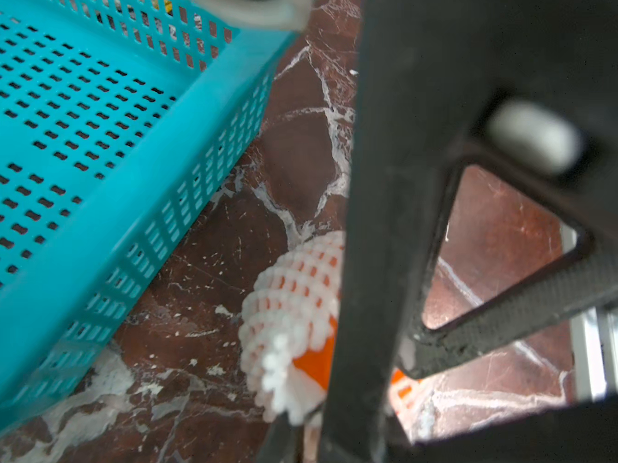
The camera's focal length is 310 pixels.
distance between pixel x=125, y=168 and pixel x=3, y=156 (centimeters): 17.9
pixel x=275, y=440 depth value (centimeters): 7.5
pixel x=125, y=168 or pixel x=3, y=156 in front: pixel x=125, y=168
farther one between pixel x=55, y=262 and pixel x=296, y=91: pixel x=296, y=91
